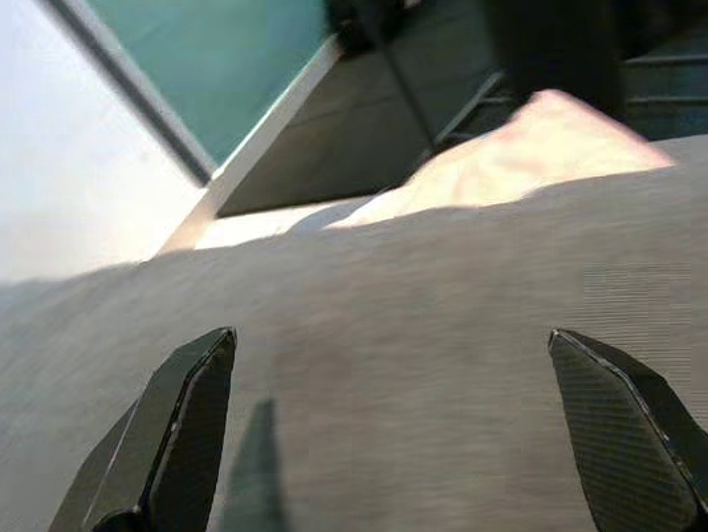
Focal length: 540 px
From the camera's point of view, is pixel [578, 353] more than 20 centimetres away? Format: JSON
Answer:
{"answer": false}
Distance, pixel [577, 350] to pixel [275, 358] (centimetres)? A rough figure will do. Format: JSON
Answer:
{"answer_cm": 8}
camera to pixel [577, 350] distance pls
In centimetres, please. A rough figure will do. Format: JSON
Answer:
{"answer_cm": 10}
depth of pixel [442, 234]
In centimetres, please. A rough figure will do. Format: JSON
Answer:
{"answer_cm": 16}
